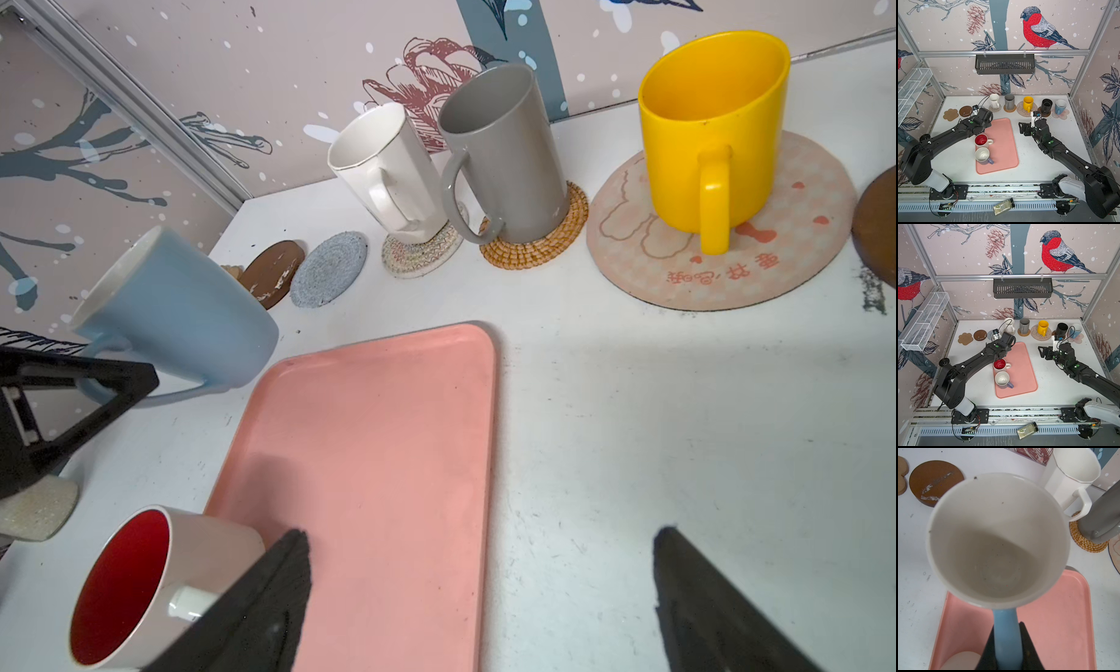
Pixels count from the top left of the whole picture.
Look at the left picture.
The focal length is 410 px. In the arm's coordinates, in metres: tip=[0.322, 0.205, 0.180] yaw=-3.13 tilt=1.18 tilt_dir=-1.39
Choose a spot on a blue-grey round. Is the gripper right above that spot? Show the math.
Blue-grey round: pixel (329, 268)
Where the gripper would land: (603, 613)
Error right in the image ≈ -0.257 m
Error up in the image ≈ 0.328 m
Image right, in the arm's axes = (cos(yaw), sin(yaw)) = (cos(-3.13), sin(-3.13)) = (-1.000, -0.012)
Image up, in the arm's axes = (-sin(yaw), cos(yaw)) = (0.012, -1.000)
Move = error right × image right + error up × image up = -0.257 × (-1.000, -0.012) + 0.328 × (0.012, -1.000) = (0.261, -0.325) m
New position = tip + move = (0.322, 0.205) + (0.261, -0.325) = (0.583, -0.120) m
Distance to move = √(0.261² + (-0.325)²) = 0.417 m
Lined up (within 0.02 m)? 0.417 ≥ 0.02, so no
